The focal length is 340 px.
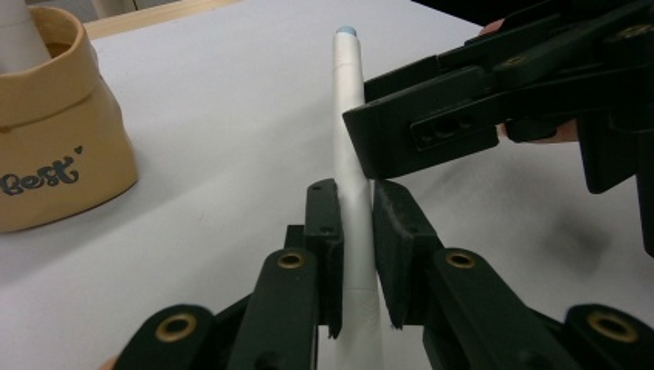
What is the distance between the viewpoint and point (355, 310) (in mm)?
83

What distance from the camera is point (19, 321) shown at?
0.135m

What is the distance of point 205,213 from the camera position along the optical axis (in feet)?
0.581

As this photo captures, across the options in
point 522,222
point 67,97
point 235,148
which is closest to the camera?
point 67,97

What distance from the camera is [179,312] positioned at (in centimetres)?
6.0

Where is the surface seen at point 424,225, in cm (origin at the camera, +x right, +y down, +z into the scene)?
(2.2, 0.9, 7.4)

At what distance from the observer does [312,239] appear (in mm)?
72

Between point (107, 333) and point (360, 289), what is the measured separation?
0.114 m

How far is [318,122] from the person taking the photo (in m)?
0.237

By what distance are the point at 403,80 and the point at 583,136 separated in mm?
76

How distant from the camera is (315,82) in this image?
10.72 inches

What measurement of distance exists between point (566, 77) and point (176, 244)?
0.165 metres

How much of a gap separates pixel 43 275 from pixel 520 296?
21.8cm

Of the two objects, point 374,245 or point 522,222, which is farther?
point 522,222

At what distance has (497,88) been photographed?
8.9 centimetres

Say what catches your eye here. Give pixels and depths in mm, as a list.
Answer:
- pen (350, 178): 100 mm

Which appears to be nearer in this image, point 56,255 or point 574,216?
point 56,255

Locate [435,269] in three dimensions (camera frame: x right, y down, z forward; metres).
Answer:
(0.022, 0.017, 0.066)
